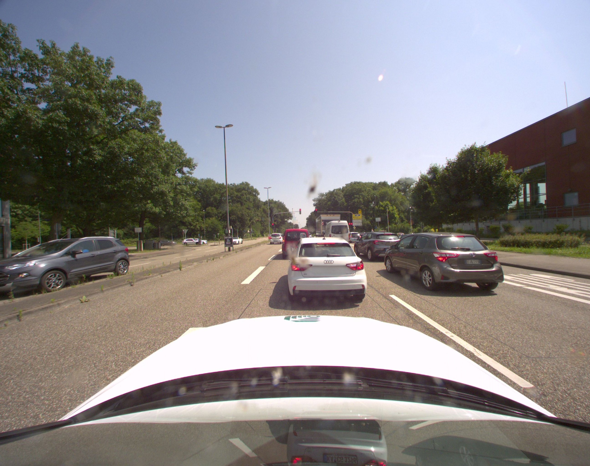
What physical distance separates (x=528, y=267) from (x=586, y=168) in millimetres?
20792

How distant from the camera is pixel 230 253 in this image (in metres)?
15.9

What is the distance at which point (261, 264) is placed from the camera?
10760 mm

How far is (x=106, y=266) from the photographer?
8452mm

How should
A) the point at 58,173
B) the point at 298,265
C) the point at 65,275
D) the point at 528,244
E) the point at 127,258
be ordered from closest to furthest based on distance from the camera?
1. the point at 298,265
2. the point at 65,275
3. the point at 127,258
4. the point at 528,244
5. the point at 58,173

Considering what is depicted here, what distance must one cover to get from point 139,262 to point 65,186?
1144cm

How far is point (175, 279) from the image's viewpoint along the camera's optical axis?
7549 millimetres

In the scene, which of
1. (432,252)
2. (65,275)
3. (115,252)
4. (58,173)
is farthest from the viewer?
(58,173)

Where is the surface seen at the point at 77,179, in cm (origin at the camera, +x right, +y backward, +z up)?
(-1651, -1641, 383)

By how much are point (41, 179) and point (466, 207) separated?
31.5m

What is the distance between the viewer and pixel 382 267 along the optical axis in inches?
371

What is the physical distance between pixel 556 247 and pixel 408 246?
11.7 m

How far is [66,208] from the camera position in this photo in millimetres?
16346

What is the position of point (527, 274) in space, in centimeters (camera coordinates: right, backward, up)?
(794, -767, -146)

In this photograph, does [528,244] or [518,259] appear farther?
[528,244]

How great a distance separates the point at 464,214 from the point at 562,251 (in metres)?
8.14

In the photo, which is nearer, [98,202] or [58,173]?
[58,173]

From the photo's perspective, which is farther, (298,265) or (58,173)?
(58,173)

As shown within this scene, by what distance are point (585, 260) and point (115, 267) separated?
19035 millimetres

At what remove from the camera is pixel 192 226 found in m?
73.1

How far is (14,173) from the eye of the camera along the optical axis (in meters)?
14.2

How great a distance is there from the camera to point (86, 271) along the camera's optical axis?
303 inches

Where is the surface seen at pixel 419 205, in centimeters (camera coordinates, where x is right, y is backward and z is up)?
(1300, -2391, 278)
